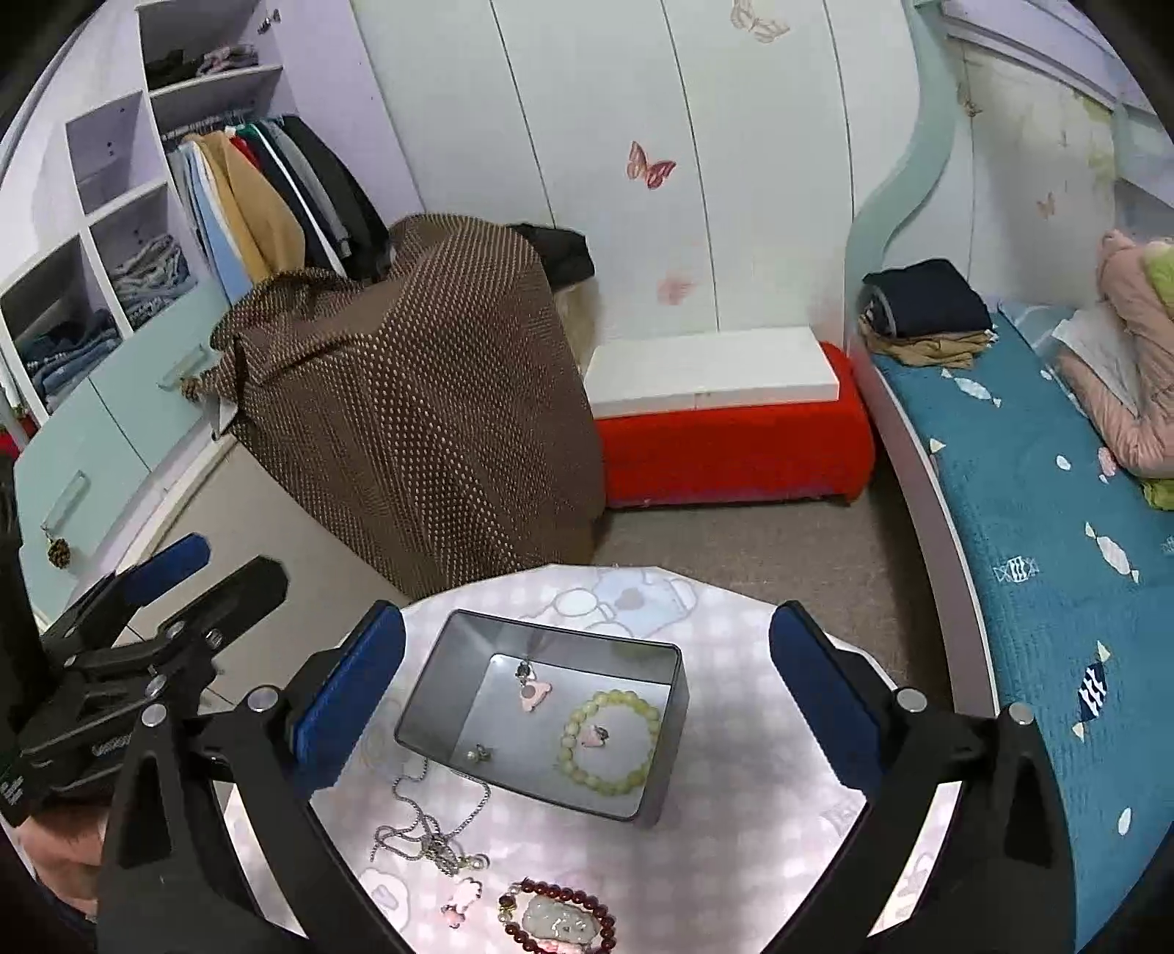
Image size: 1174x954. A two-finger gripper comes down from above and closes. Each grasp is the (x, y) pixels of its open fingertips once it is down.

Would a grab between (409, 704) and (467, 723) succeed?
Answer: Yes

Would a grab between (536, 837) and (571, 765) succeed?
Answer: Yes

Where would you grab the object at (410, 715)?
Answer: [[536, 710], [686, 734]]

